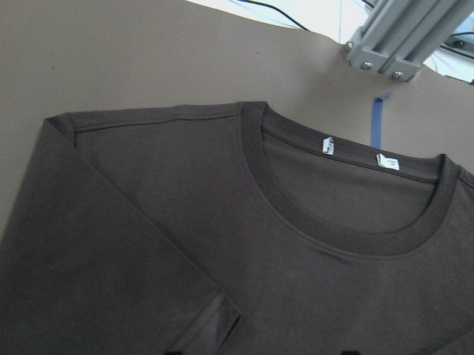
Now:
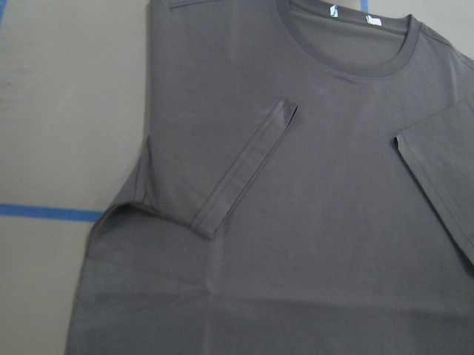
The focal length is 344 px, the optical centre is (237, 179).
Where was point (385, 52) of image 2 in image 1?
[402, 211]
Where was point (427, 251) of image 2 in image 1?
out of view
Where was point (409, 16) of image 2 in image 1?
[442, 157]
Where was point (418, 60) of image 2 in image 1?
[454, 226]
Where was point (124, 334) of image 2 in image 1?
out of view
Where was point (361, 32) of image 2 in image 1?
[368, 178]
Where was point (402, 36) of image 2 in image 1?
[430, 186]
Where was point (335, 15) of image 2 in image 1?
[330, 152]
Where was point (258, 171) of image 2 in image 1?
out of view
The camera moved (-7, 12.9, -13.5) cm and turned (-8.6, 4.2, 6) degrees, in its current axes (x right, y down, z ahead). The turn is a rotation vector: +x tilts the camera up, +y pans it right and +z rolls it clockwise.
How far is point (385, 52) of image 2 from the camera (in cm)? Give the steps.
In image 1: (402, 211)
Lens distortion: small
Without the rotation = (402, 211) rotated by (8.6, -4.2, -6) degrees = (372, 144)
Disparity in y = 144 − 52 = 92 px
Pixels from centre = 144 − 179 = -35 px
Depth = (focal length × move down − pixels from centre × move ahead) / disparity = (344 × 12.9 − (-35) × (-13.5)) / 92 = (4437.6 − 472.5) / 92 = 3965.1 / 92 = 43.1 cm
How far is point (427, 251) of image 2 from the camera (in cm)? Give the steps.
In image 1: out of view, so can't triangulate
Depth ≈ 36.1 cm
